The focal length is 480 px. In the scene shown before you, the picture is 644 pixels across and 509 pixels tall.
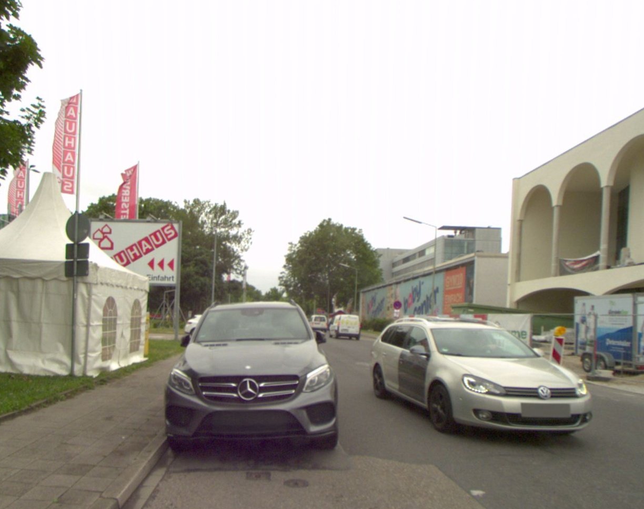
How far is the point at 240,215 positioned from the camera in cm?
7166

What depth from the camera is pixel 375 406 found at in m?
8.58

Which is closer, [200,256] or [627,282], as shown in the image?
[627,282]

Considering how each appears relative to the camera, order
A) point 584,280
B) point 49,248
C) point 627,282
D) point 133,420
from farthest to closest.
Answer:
point 584,280, point 627,282, point 49,248, point 133,420

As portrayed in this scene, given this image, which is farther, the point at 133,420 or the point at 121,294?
the point at 121,294

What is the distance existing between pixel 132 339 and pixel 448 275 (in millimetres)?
39745

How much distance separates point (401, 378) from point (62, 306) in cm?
664

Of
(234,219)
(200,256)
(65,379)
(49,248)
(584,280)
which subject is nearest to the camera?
(65,379)

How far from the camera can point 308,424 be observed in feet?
15.2

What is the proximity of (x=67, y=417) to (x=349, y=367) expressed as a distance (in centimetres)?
985

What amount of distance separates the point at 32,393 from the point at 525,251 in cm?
3428

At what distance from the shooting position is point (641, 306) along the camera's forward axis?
15.7m

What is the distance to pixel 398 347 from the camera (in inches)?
328

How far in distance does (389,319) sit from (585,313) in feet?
141

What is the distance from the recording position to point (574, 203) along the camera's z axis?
36.8 meters

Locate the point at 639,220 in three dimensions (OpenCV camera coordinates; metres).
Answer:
(16.08, -1.50, 28.33)

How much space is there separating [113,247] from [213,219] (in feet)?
192

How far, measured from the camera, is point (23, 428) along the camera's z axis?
222 inches

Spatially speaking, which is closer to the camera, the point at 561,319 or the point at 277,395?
the point at 277,395

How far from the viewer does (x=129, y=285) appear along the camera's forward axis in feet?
37.0

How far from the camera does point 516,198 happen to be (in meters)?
36.5

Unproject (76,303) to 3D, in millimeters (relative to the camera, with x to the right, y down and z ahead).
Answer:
(-4926, 936, 8835)

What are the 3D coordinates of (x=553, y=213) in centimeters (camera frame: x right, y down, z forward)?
(1537, -251, 3653)
